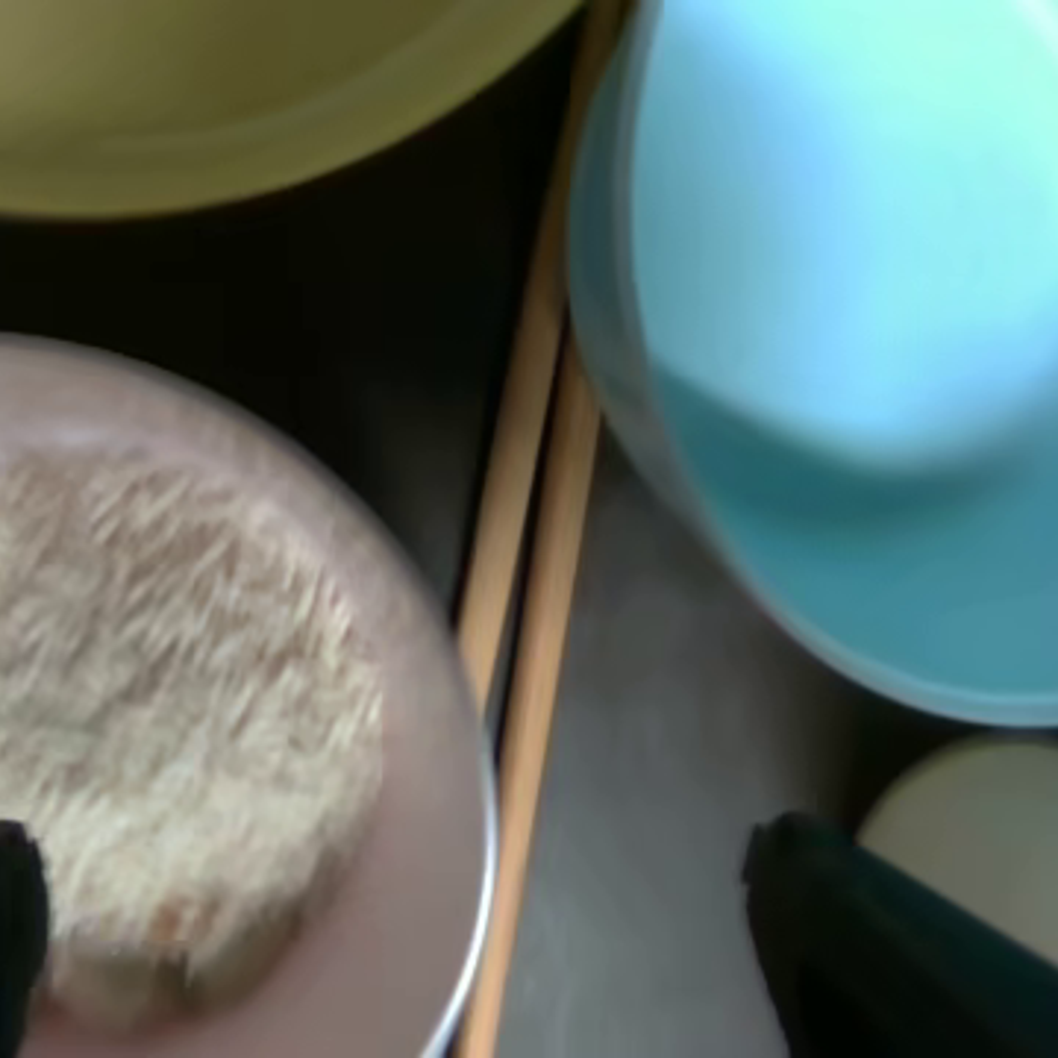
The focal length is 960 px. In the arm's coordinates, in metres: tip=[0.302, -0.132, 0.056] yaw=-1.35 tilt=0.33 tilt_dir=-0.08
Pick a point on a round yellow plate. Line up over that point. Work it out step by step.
Round yellow plate: pixel (72, 107)
Spot straight below the gripper: (350, 710)
Offset right in the image: about -0.041 m
Offset up in the image: about 0.088 m
Image right, in the arm's axes = (cos(yaw), sin(yaw)) = (cos(-1.35), sin(-1.35)) = (0.219, -0.976)
Image up, in the arm's axes = (-sin(yaw), cos(yaw)) = (0.976, 0.219)
Move = offset right * image right + offset up * image up = -0.041 * (0.219, -0.976) + 0.088 * (0.976, 0.219) = (0.077, 0.059) m
New position = tip + move = (0.302, -0.132) + (0.077, 0.059) = (0.379, -0.073) m
Distance to move = sqrt(0.077^2 + 0.059^2) = 0.097 m
Already lined up (within 0.02 m)? 0.097 >= 0.02, so no
